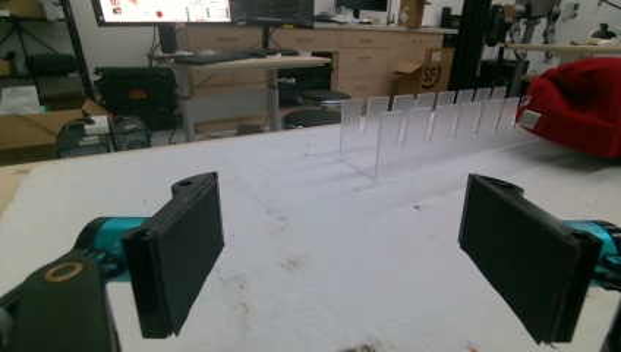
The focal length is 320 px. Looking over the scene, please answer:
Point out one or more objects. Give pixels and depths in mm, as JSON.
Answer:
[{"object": "rack", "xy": [431, 122], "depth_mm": 332}]

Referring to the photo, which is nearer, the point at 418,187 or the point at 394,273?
the point at 394,273

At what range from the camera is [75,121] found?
142.5cm

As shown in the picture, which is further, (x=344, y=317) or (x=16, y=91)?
(x=16, y=91)

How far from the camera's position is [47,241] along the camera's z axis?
221 mm

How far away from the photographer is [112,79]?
2.265 m

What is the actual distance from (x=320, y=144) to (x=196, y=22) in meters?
1.469

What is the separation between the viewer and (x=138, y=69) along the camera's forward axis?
7.630 feet

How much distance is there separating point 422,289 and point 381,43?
121.09 inches

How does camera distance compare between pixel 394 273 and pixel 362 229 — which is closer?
pixel 394 273

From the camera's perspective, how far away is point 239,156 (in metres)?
0.376

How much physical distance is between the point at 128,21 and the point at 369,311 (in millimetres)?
1667

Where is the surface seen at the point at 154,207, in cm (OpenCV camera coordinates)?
(-13.1, 2.6, 26.6)

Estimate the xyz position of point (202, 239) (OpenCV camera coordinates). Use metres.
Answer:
(-0.028, 0.017, 0.083)

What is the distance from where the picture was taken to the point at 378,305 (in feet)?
0.574

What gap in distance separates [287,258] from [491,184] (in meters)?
0.148

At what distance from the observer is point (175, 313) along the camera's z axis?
0.067 metres

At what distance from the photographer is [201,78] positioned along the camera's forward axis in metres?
2.205
